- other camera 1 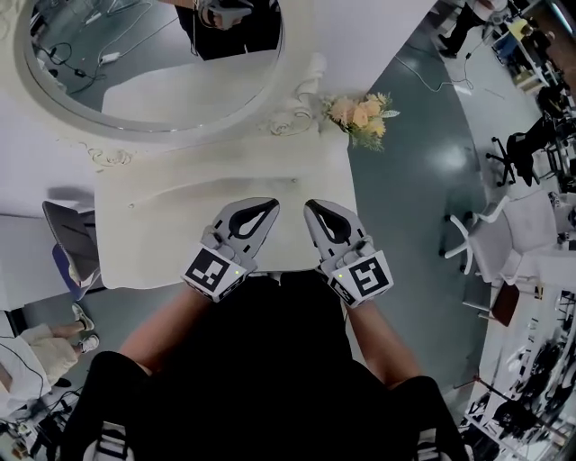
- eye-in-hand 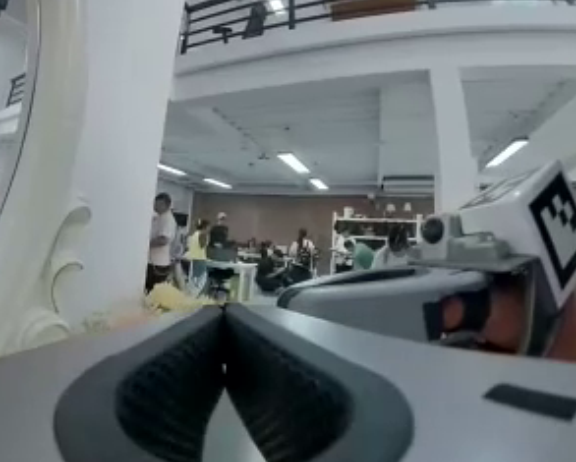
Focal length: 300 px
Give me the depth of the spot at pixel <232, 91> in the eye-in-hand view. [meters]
2.4 m

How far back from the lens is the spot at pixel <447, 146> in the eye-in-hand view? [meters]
1.9 m

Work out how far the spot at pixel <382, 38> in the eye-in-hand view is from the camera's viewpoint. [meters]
2.0 m

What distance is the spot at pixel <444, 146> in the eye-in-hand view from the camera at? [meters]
1.9 m

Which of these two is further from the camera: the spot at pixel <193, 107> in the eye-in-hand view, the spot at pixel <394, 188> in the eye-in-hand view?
the spot at pixel <394, 188> in the eye-in-hand view

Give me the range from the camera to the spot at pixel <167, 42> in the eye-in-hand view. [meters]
0.4 m

